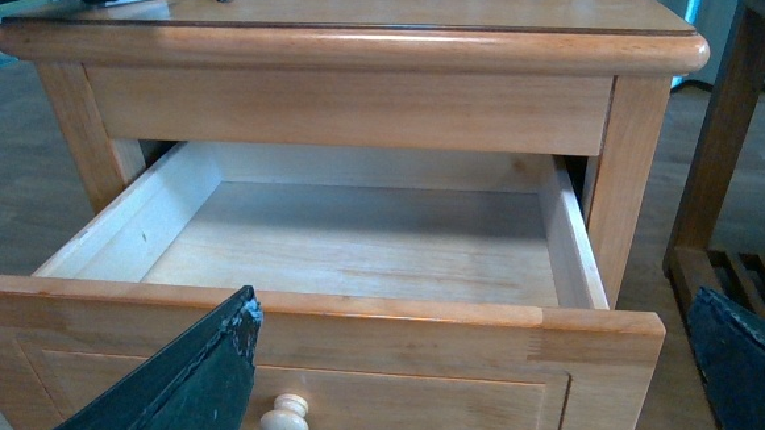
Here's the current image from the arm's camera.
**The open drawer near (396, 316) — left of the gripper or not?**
yes

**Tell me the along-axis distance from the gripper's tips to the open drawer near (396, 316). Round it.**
0.10 metres

